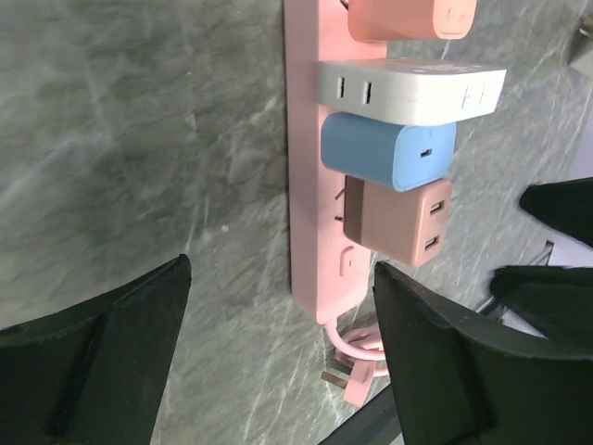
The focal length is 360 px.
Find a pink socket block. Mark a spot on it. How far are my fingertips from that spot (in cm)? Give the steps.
Where the fingertips would meet: pixel (280, 268), depth: about 14.9 cm
Pink socket block: pixel (373, 19), depth: about 14.2 cm
Forward = object depth - fingertip depth = 14.2 - 14.9 = -0.7 cm
Right of the fingertips: about 3.7 cm
Down from the fingertips: about -9.9 cm
Distance = sqrt(forward^2 + right^2 + down^2) = sqrt((-0.7)^2 + 3.7^2 + (-9.9)^2) = 10.6 cm
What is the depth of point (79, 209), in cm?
14.0
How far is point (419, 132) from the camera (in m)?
0.140
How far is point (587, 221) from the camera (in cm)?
17.2
